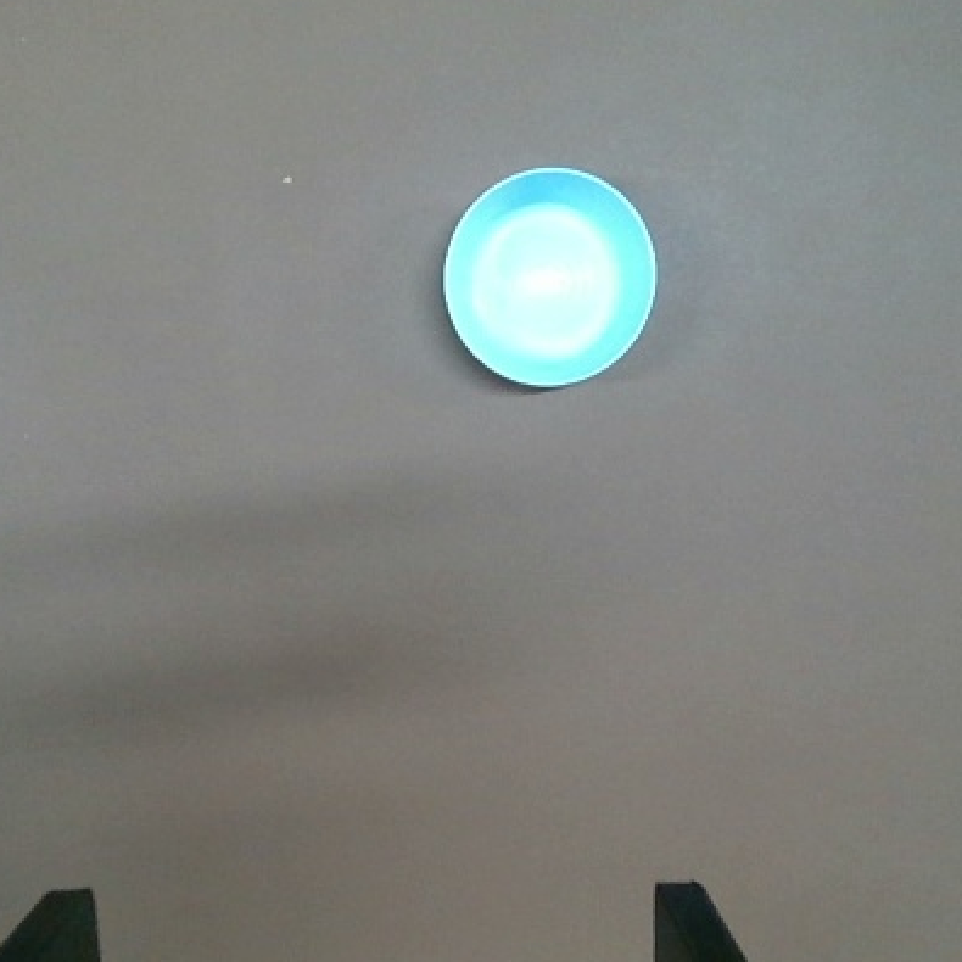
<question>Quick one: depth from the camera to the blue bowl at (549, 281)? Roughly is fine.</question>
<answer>Estimated at 56 centimeters.</answer>
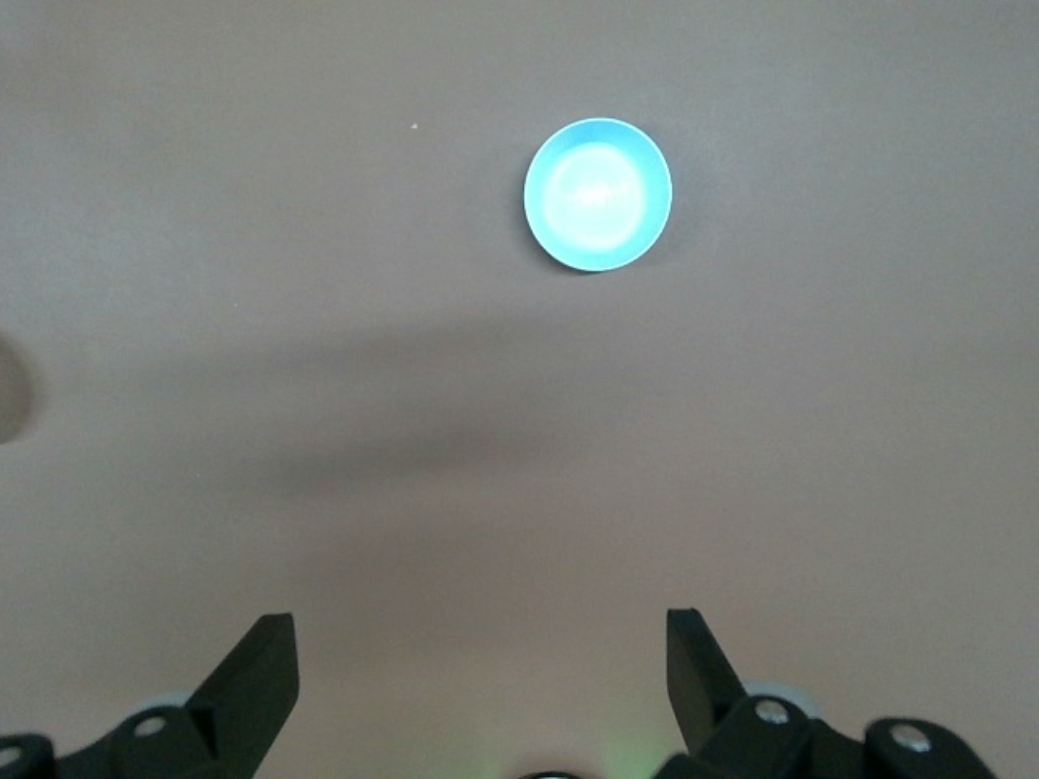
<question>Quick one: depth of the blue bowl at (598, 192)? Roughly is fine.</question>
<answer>Estimated at 54 centimeters.</answer>
